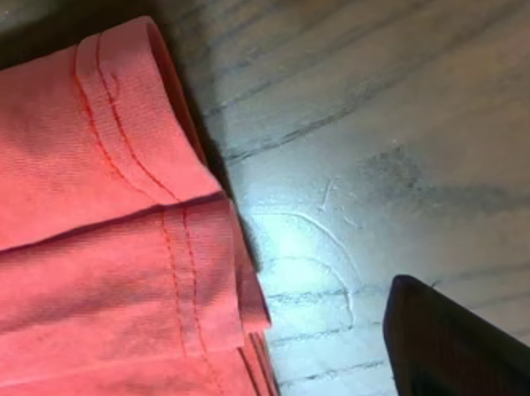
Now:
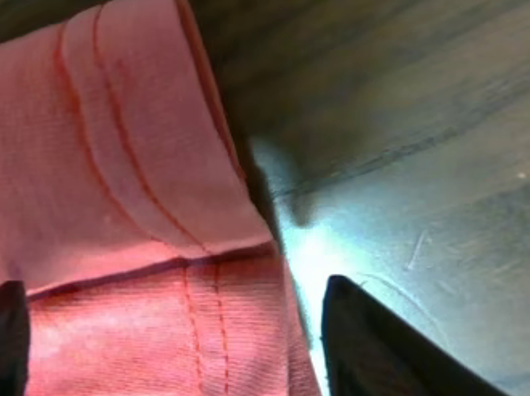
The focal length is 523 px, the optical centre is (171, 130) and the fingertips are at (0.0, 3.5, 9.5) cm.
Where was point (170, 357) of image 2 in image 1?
[154, 275]
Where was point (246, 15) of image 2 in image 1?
[199, 36]
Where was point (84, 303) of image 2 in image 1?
[92, 239]
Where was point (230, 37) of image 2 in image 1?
[189, 51]
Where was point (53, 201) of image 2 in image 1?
[73, 168]
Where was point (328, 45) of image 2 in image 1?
[256, 54]
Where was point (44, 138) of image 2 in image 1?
[67, 128]
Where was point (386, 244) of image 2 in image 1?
[305, 192]
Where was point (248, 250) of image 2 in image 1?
[205, 197]
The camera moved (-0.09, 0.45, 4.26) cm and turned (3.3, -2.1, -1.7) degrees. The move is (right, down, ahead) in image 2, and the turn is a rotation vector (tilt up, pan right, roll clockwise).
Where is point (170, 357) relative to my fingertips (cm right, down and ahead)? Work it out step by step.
Same point in image 1: (154, 275)
Lens distortion: small
Corrected for the turn = (154, 275) rotated by (-3.3, 2.1, 1.7) degrees = (168, 308)
Parallax in y = 308 - 357 = -49 px
Pixels from centre = 308 - 130 = 178 px
Depth = (focal length * move down - pixels from centre * move ahead) / parallax = (523 * 0.45 - 178 * 4.26) / (-49) = (235.35 - 758.28) / (-49) = -522.93 / (-49) = 10.7 cm
Right of the camera = (x - centre x) * depth / focal length = (170 - 171) * 10.7 / 523 = 0.0 cm
Down from the camera = (y - centre y) * depth / focal length = (357 - 130) * 10.7 / 523 = 4.6 cm
Offset = (right, down, depth) - fingertips = (0.0, 4.6, 10.7) - (0.0, 3.5, 9.5) = (0.0, 1.1, 1.2) cm
Would the fingertips close on that exact spot? maybe
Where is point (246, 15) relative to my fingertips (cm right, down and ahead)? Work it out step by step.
Same point in image 1: (199, 36)
Lens distortion: small
Corrected for the turn = (199, 36) rotated by (-3.3, 2.1, 1.7) degrees = (220, 68)
Parallax in y = 68 - 15 = 53 px
Pixels from centre = 68 - 130 = -62 px
Depth = (focal length * move down - pixels from centre * move ahead) / parallax = (523 * 0.45 - (-62) * 4.26) / 53 = (235.35 - (-264.12)) / 53 = 499.47 / 53 = 9.4 cm
Right of the camera = (x - centre x) * depth / focal length = (246 - 171) * 9.4 / 523 = 1.3 cm
Down from the camera = (y - centre y) * depth / focal length = (15 - 130) * 9.4 / 523 = -2.1 cm
Offset = (right, down, depth) - fingertips = (1.3, -2.1, 9.4) - (0.0, 3.5, 9.5) = (1.3, -5.6, -0.1) cm
Would the fingertips close on that exact spot? no
